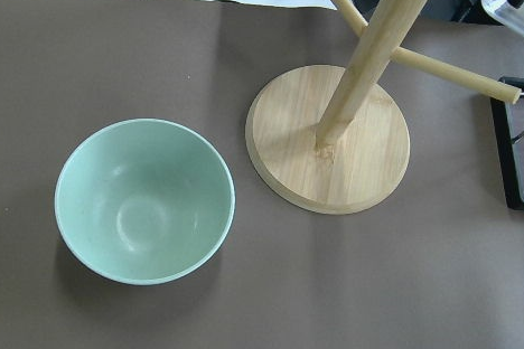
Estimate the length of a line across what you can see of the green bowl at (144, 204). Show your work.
Physical span: about 13.3 cm
Opposite edges: (55, 201), (234, 201)
Span in pixels = 234 - 55 = 179 px
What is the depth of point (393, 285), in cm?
42.9
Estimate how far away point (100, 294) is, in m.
0.414
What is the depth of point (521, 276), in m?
0.438
